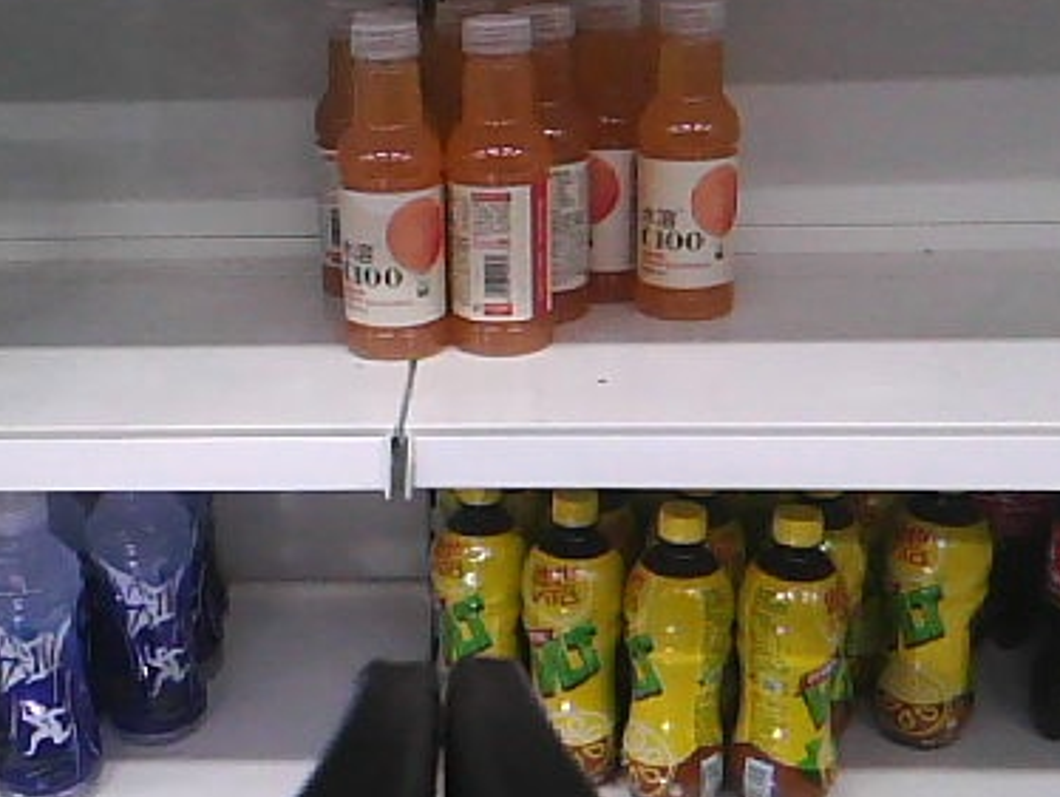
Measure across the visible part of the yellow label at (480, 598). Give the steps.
True size ≈ 5.7 cm
Edge pixels: (435, 598), (520, 598)
Size in pixels = 520 - 435 = 85 px
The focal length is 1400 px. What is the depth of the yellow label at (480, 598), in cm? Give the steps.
Depth = focal length * true size / size in pixels = 1400 * 5.7 / 85 = 93.9 cm
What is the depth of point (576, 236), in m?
0.896
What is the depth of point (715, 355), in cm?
84.3
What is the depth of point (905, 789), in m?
0.919
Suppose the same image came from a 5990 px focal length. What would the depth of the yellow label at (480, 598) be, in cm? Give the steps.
Depth = focal length * true size / size in pixels = 5990 * 5.7 / 85 = 401.7 cm
